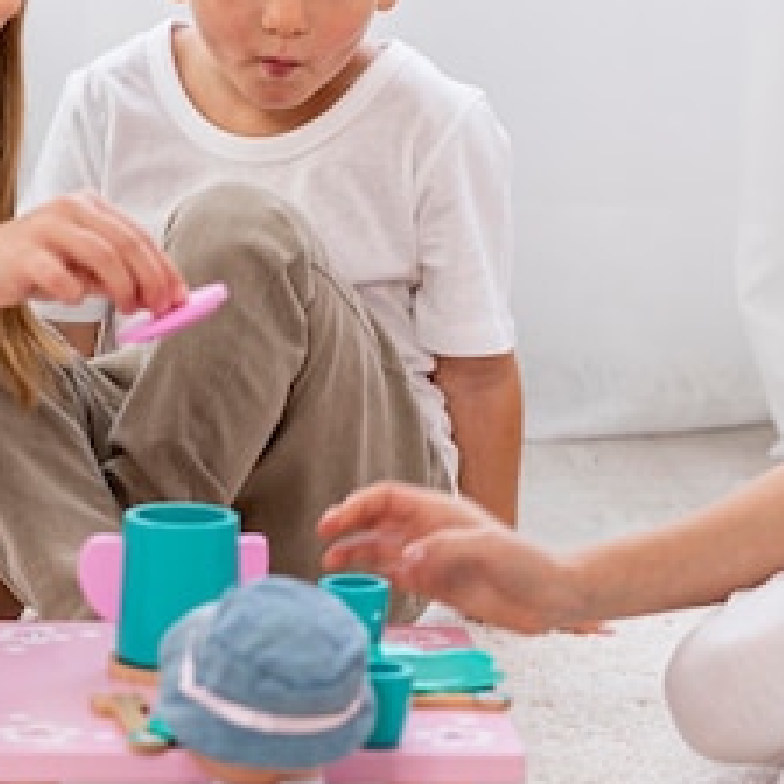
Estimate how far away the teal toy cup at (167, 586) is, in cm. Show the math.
Endpoints: (115, 660), (263, 535)
Physical size: about 8.5 cm
Apparent size = sqrt((263 - 115)^2 + (660 - 535)^2) = 194 px
Focal length: about 2760 px
Distance from the camera = focal length * physical size / apparent size = 2760 * 8.5 / 194 = 120.9 cm
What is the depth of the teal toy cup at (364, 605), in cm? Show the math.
Endpoints: (323, 576), (379, 653)
Physical size: about 4.3 cm
Apparent size = sqrt((379 - 323)^2 + (653 - 576)^2) = 95 px
Distance from the camera = focal length * physical size / apparent size = 2760 * 4.3 / 95 = 124.9 cm
